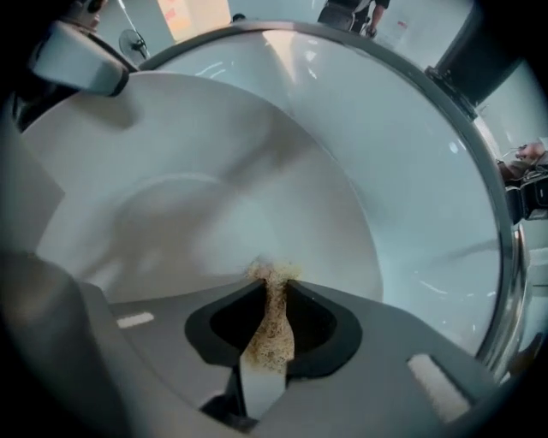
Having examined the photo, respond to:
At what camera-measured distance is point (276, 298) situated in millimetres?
102

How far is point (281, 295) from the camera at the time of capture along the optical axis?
102 mm
